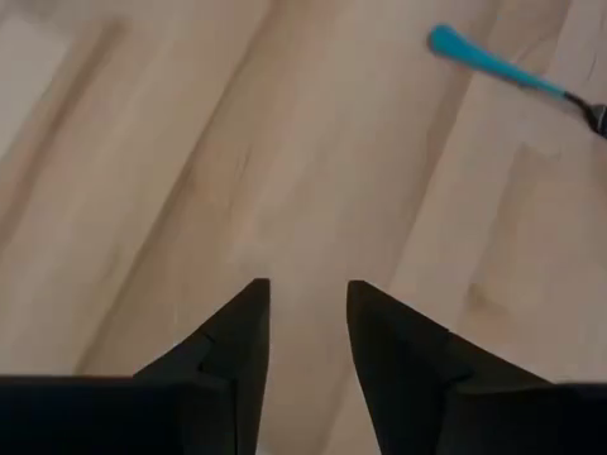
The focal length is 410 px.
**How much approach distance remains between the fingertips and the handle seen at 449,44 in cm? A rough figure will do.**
Around 20 cm forward.

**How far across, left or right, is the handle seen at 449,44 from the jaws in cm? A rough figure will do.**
10 cm right to line up with the handle seen at 449,44.

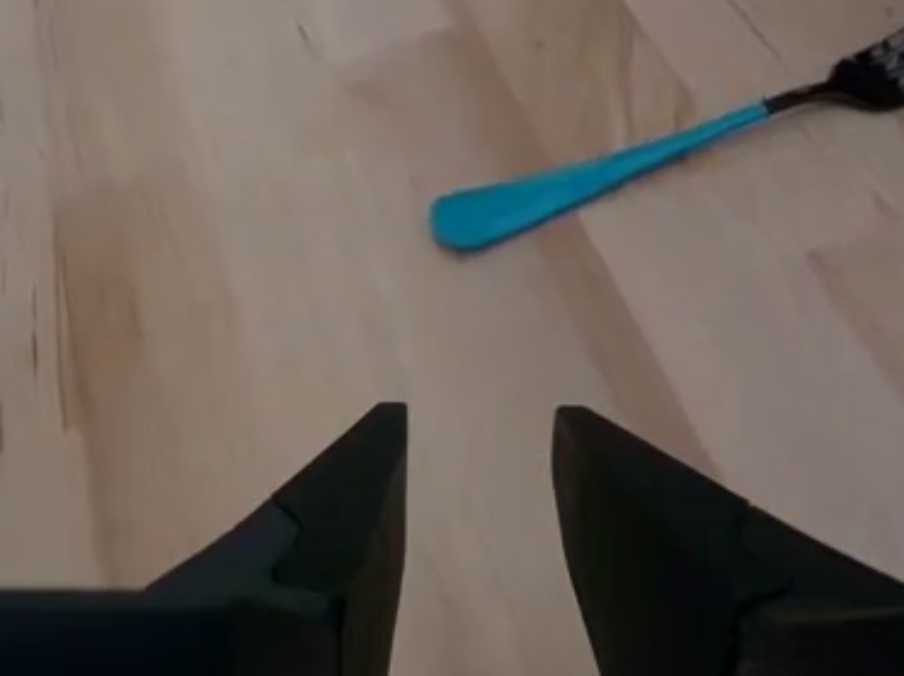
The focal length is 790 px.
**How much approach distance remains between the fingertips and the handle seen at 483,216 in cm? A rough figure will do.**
Around 11 cm forward.

